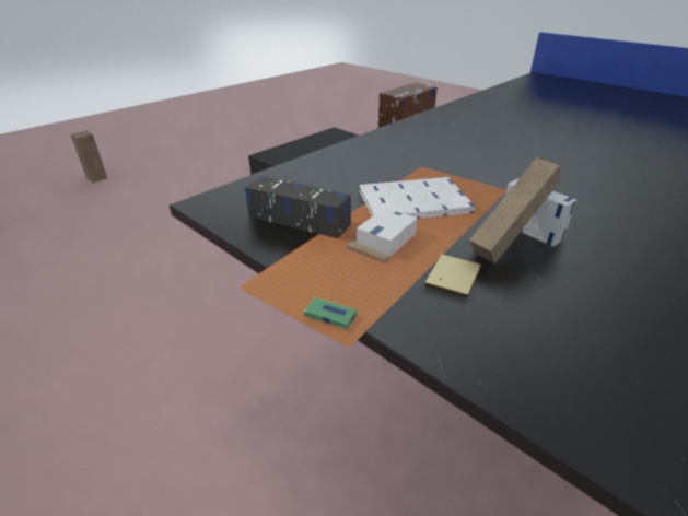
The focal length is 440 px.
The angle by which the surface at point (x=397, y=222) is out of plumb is 90 deg.
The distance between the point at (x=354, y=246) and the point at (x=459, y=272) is 20 cm.
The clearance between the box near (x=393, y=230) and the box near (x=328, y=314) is 17 cm.
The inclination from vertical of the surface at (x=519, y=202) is 57 deg.
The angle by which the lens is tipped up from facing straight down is 55 deg.
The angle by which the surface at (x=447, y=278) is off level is 0 deg.
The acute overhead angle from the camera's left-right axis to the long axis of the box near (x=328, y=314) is 25 deg.
